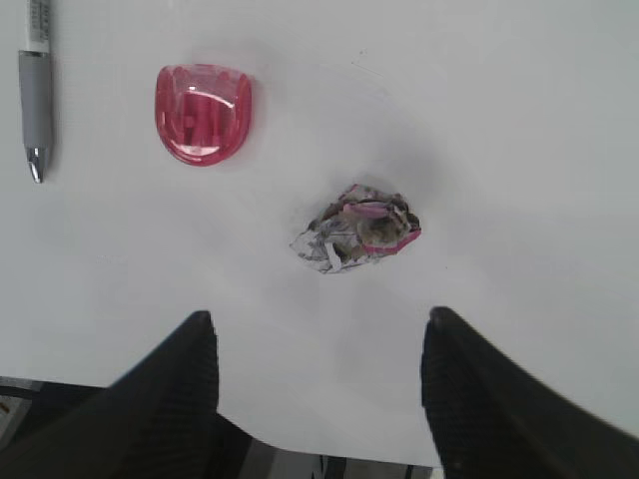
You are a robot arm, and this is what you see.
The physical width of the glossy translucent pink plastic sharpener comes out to 3.9 centimetres.
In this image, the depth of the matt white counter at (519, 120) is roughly 20.5 centimetres.
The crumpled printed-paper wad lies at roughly 19.8 centimetres from the camera.
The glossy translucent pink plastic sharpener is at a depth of 19.7 centimetres.
